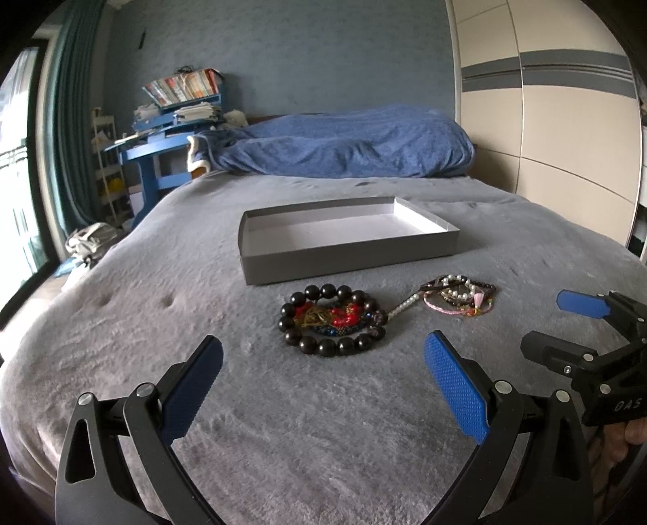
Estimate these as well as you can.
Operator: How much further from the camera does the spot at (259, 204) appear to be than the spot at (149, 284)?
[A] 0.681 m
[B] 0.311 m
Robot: B
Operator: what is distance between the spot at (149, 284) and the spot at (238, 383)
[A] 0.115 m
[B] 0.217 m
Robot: B
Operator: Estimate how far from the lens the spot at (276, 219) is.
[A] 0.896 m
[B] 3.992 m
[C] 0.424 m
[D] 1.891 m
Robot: C
